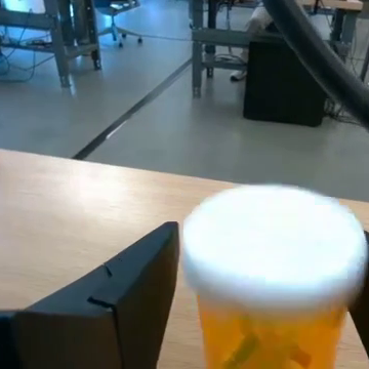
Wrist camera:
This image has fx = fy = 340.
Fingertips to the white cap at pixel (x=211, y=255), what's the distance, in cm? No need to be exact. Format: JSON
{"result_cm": 4}

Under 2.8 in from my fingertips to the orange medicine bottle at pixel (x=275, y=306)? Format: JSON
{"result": true}

